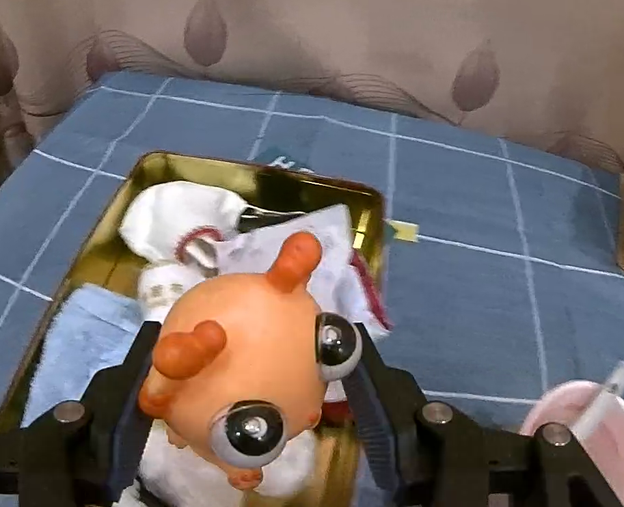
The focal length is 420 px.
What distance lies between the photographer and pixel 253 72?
0.401m

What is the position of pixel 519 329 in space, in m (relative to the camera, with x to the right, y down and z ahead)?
(0.152, 0.057, 0.277)

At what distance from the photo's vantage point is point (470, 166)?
38.0cm

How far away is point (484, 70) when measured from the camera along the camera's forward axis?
369 mm

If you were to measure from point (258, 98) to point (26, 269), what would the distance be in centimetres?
27.6

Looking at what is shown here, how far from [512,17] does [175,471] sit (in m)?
0.431

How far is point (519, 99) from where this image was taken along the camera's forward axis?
38.8 centimetres

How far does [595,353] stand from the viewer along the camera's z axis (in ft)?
0.881

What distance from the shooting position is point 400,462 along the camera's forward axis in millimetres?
70

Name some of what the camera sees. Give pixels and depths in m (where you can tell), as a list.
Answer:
- pink cup (595,437)
- orange squishy toy (247,362): 0.087 m
- gold tin tray (370,212): 0.283 m

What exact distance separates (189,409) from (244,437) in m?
0.014

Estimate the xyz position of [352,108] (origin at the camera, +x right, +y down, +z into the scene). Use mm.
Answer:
(44, -146, 410)

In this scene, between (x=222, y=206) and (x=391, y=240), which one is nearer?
(x=222, y=206)

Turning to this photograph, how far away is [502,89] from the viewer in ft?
1.259

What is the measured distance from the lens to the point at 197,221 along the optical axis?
26.5cm

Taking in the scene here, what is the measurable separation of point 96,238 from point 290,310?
0.186 metres

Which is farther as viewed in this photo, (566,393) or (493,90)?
(493,90)

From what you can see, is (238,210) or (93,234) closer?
(93,234)
